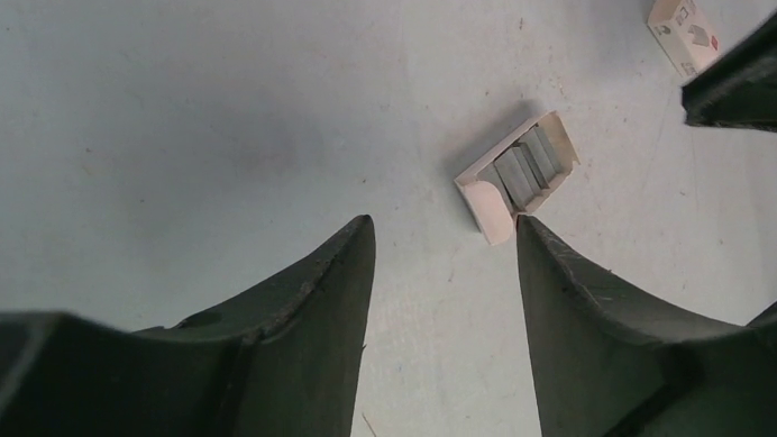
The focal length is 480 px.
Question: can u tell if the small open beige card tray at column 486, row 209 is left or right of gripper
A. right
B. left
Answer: A.

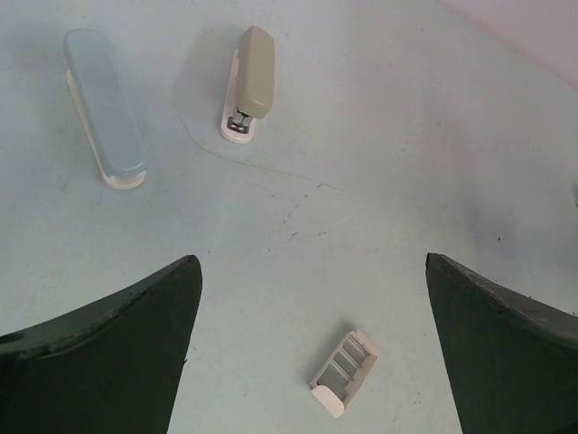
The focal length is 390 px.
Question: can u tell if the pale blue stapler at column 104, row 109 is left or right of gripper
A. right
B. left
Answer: B.

